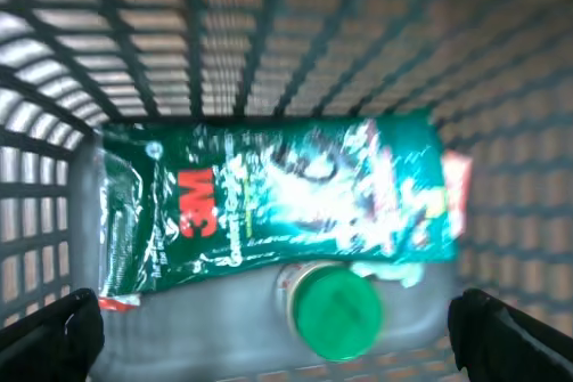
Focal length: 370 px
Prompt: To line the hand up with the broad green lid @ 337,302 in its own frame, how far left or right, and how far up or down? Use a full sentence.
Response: Aligning the claw with the broad green lid @ 337,302 in gripper coordinates takes 4.1 centimetres right and 12.6 centimetres down.

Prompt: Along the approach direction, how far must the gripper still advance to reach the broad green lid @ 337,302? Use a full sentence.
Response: The remaining forward travel before the fingers are even with the broad green lid @ 337,302 is 12.9 centimetres.

